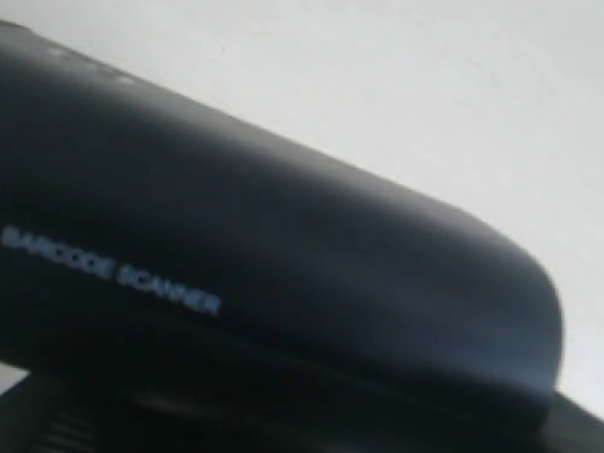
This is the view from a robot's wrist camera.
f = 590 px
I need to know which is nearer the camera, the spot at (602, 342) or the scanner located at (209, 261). scanner located at (209, 261)
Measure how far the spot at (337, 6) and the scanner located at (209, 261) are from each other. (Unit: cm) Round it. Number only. 19
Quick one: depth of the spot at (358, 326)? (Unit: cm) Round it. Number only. 8
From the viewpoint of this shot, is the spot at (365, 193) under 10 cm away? Yep
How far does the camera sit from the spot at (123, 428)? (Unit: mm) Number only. 90
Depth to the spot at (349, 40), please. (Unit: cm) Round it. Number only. 23
